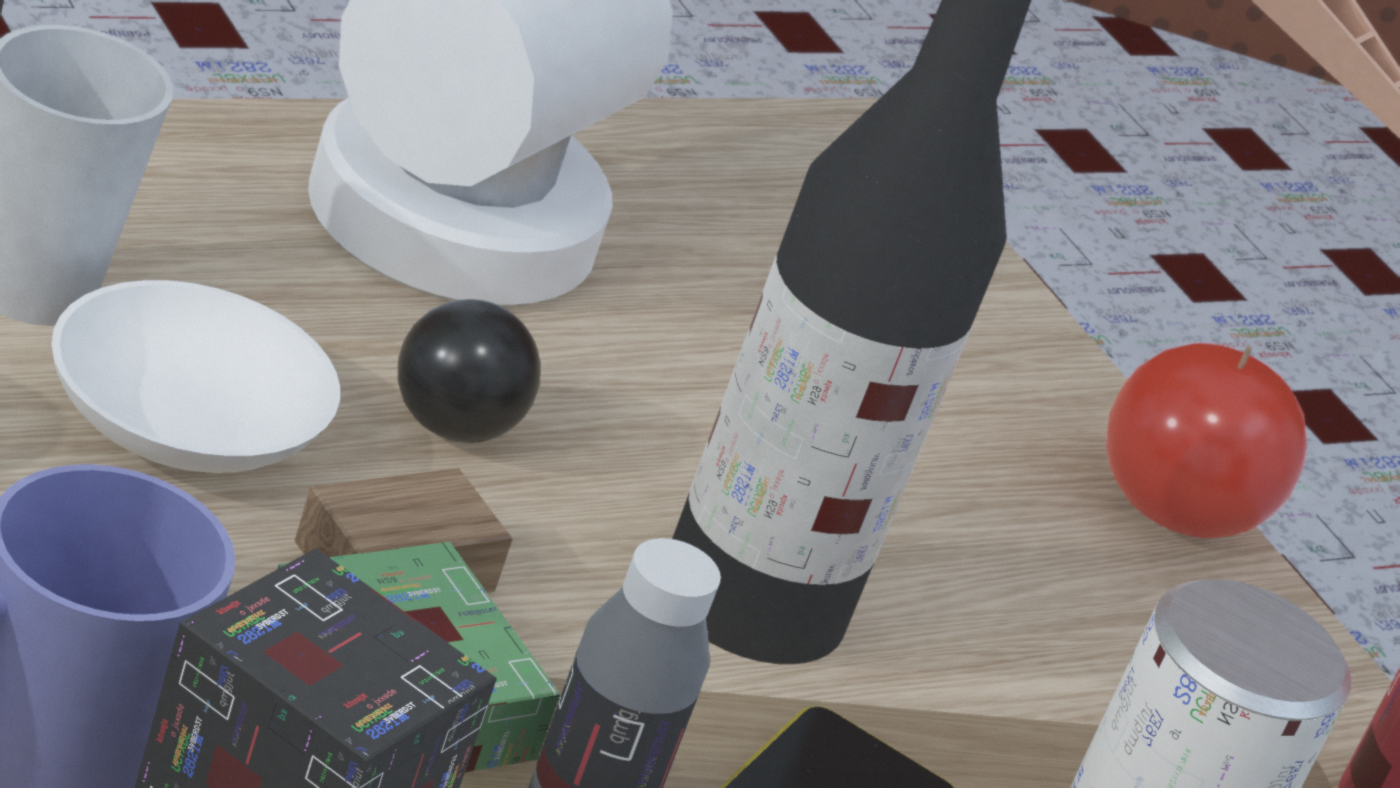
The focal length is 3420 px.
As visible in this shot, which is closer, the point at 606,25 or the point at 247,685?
the point at 247,685

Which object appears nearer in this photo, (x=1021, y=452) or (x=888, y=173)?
(x=888, y=173)

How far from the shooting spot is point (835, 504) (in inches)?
49.45

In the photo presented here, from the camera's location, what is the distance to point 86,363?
4.284ft

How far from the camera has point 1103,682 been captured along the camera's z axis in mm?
1352

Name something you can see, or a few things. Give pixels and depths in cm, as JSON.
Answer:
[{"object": "bottle", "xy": [634, 675], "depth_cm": 113.4}, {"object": "cup", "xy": [69, 160], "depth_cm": 128.4}]

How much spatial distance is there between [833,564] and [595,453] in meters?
0.143

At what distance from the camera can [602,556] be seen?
4.336 ft

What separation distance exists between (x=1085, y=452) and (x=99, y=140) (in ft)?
1.512

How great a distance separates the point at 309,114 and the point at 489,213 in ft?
0.444

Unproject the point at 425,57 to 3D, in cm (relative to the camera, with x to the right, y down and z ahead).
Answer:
(-11.2, -13.7, 139.4)

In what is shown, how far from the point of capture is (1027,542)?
1.417 meters

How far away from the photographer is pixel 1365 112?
350.3 centimetres

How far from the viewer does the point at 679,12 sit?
3230 millimetres

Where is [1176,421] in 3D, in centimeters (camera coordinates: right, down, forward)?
(19.7, 1.1, 141.3)

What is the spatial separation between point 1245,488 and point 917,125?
11.82 inches

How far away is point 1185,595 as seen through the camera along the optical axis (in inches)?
47.83

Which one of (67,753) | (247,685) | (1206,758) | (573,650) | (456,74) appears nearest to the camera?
(247,685)
